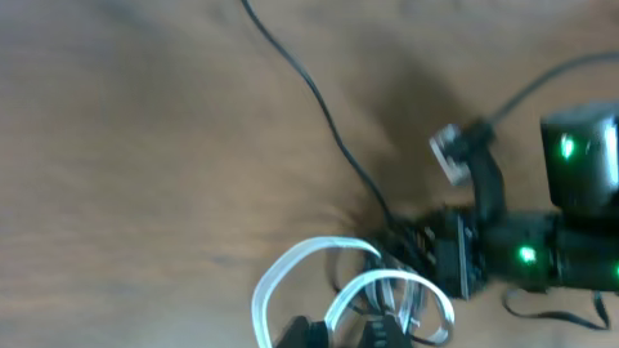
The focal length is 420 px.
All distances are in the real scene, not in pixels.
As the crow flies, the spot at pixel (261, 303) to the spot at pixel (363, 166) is 0.176 meters.
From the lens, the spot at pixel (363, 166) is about 0.449 meters away.
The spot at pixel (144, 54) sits 0.398 meters from the camera.
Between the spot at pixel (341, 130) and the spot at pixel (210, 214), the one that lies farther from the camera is the spot at pixel (341, 130).
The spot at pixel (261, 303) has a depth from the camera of 0.373 meters.
